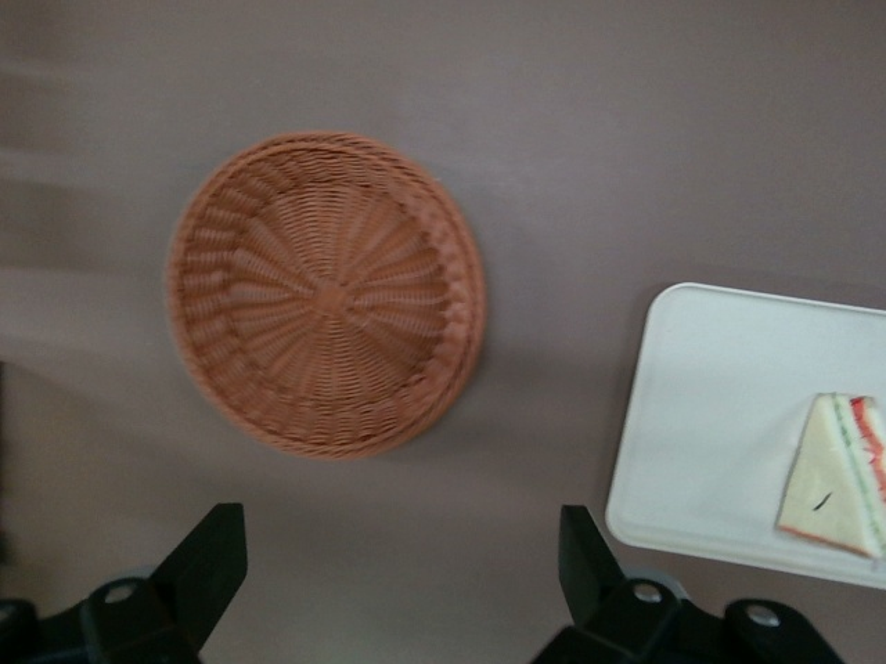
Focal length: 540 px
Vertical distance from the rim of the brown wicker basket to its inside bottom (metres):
0.046
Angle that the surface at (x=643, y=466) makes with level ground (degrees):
0
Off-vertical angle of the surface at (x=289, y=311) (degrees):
89
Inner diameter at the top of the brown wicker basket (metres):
0.274
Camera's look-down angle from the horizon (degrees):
79
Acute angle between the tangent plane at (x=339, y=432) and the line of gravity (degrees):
35
